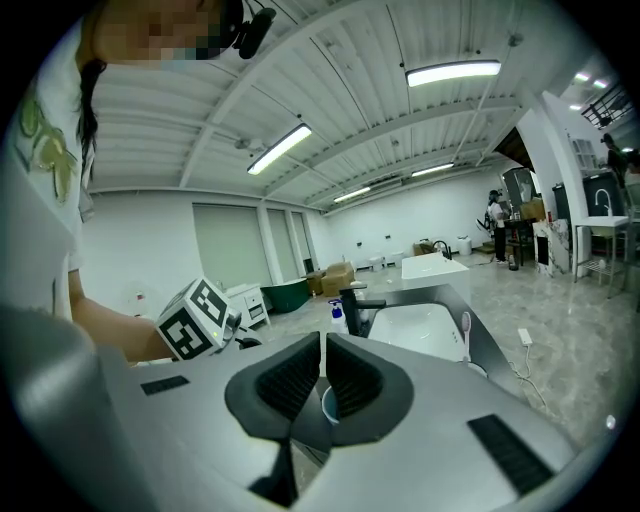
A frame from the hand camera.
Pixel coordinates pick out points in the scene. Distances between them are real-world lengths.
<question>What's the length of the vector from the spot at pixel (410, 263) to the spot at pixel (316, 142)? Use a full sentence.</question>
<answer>The estimated distance from the spot at pixel (316, 142) to the spot at pixel (410, 263) is 2.67 meters.</answer>
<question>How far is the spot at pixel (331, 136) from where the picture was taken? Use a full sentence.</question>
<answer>The spot at pixel (331, 136) is at a depth of 2.20 meters.</answer>
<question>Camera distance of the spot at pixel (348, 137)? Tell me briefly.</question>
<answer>The depth of the spot at pixel (348, 137) is 2.30 meters.</answer>
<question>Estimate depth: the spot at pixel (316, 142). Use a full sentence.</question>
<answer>Looking through the camera, the spot at pixel (316, 142) is about 2.29 meters away.</answer>
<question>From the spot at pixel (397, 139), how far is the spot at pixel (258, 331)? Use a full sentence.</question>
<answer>The real-world distance between the spot at pixel (397, 139) and the spot at pixel (258, 331) is approximately 4.66 meters.</answer>
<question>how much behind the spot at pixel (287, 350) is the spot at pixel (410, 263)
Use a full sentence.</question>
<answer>From the camera, the spot at pixel (410, 263) is more distant than the spot at pixel (287, 350) by 2.26 meters.</answer>
